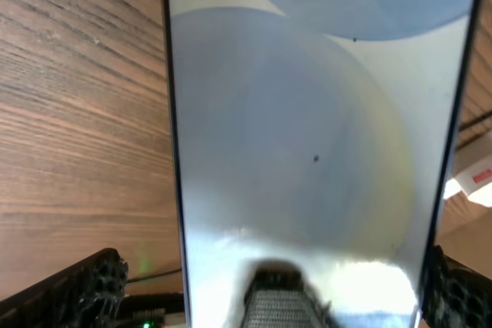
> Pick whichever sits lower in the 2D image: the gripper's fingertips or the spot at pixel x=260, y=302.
In the 2D image, the spot at pixel x=260, y=302 appears lower than the gripper's fingertips.
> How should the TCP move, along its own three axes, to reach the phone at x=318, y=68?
The gripper should go 1.2 centimetres right, 5.8 centimetres up and 0.9 centimetres forward.
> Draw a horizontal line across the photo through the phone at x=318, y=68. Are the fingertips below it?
Yes.
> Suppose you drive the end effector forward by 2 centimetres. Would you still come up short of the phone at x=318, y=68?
no
